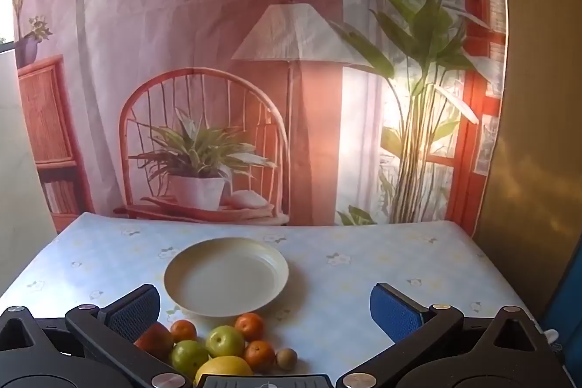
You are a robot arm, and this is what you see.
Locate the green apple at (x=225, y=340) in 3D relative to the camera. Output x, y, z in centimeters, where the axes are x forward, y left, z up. (35.7, 4.7, -15.2)
